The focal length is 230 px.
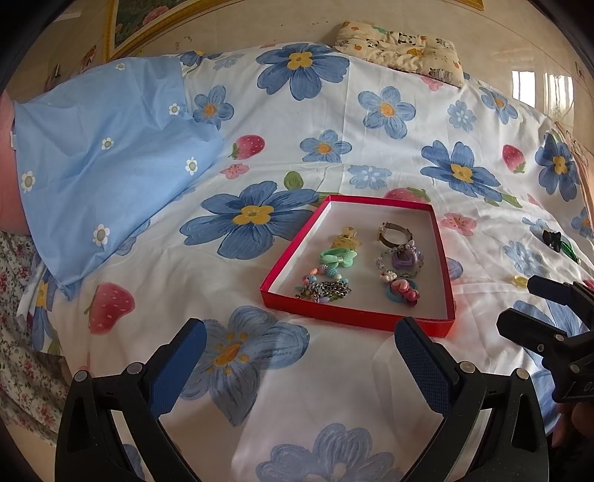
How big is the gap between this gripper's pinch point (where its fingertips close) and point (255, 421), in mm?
102

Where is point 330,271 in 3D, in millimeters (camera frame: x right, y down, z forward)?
(39, 24, 300)

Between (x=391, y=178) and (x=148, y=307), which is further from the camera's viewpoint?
(x=391, y=178)

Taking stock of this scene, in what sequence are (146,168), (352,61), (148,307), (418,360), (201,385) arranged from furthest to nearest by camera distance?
(352,61), (146,168), (148,307), (201,385), (418,360)

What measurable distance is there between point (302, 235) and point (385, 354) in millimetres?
225

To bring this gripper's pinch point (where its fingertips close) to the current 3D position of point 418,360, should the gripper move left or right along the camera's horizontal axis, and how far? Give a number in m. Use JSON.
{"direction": "right", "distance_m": 0.052}

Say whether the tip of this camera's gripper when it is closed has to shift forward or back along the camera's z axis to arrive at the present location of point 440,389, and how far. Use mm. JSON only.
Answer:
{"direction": "back", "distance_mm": 70}

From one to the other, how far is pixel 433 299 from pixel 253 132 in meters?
0.674

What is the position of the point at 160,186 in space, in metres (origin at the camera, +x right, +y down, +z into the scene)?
(-0.345, -0.165, 0.473)

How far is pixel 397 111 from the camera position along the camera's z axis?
21.34 inches

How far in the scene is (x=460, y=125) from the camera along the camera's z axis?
20.48 inches

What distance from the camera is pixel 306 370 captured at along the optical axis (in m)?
0.174

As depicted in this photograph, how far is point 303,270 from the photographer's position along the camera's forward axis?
0.317 meters

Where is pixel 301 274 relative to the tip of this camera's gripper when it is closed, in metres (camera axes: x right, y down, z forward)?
(0.002, -0.006, 0.179)

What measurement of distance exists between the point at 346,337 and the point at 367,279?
0.114m

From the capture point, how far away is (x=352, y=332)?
0.666ft

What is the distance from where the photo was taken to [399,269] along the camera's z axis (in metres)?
0.294

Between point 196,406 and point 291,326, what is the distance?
0.422ft

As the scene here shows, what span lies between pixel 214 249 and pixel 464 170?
2.350 ft

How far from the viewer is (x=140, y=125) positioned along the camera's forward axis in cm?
51.7

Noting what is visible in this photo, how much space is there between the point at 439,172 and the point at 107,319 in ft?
2.715

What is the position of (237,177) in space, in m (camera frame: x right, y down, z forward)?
(-0.169, -0.207, 0.582)

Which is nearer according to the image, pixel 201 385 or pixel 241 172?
pixel 201 385

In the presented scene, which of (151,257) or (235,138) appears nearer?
(151,257)

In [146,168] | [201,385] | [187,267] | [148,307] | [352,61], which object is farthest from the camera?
[352,61]

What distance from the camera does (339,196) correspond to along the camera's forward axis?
0.462 metres

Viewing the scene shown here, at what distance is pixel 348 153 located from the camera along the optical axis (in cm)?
60.0
